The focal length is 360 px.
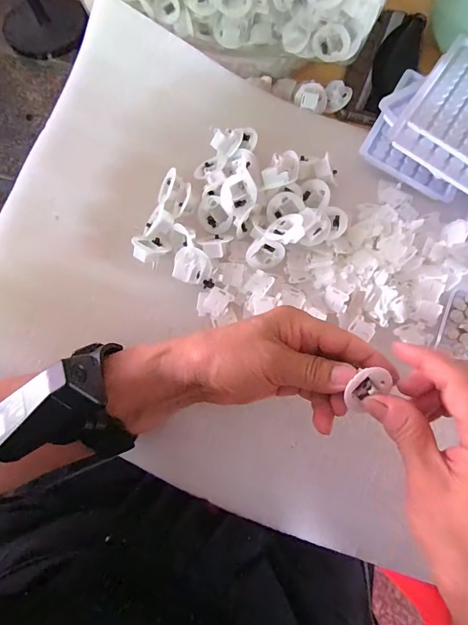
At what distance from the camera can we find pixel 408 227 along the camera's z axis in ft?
1.023

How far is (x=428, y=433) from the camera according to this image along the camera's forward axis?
0.198m

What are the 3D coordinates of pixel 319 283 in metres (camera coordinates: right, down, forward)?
(0.073, -0.025, 0.307)

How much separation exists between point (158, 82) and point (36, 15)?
5.023 feet

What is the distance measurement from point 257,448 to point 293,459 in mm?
28

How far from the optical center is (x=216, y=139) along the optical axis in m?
0.325

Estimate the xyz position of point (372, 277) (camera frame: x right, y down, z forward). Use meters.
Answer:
(0.117, -0.030, 0.297)

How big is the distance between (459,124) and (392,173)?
6.6 cm

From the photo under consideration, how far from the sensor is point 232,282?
31.0 centimetres

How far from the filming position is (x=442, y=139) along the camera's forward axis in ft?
0.997

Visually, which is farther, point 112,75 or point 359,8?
point 112,75

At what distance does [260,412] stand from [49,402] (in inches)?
6.00

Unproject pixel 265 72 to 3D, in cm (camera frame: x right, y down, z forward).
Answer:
(3.3, -25.0, 36.8)

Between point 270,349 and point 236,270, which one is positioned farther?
point 236,270

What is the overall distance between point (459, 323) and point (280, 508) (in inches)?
8.16

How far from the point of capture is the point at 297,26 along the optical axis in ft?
1.008

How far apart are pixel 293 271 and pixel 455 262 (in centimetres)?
14.6

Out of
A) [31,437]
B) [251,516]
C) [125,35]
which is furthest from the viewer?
[125,35]

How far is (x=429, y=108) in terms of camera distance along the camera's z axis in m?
0.311

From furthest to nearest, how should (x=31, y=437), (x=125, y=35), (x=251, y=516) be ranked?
(x=125, y=35)
(x=251, y=516)
(x=31, y=437)

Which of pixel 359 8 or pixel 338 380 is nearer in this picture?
pixel 338 380

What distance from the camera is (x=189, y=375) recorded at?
0.780 ft

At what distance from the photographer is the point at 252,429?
0.930 ft
